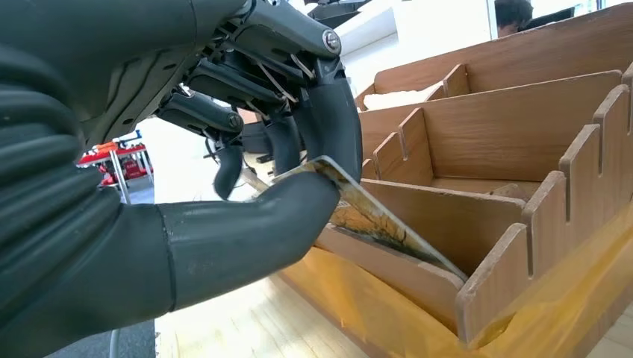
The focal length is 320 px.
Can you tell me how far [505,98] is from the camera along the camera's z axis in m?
0.161

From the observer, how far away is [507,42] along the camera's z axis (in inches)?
7.59

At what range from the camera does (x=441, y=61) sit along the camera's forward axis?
0.235m

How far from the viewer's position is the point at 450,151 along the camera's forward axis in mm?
198

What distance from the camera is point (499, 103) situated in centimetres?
16.4
